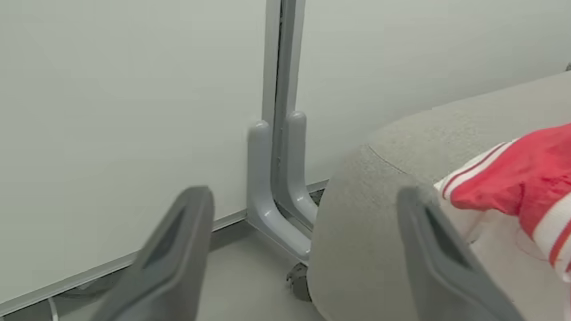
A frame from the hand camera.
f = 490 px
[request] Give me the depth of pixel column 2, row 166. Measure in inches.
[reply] 22 in.
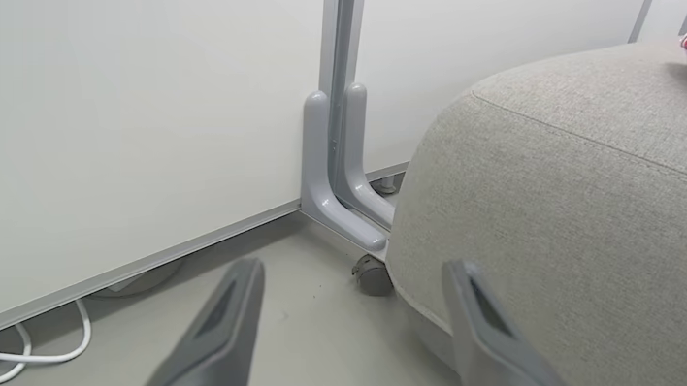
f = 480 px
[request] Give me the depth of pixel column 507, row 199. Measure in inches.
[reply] 15 in.
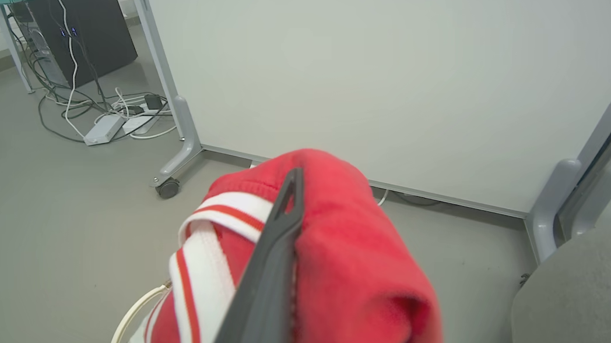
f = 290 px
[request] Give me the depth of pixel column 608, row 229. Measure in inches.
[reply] 12 in.
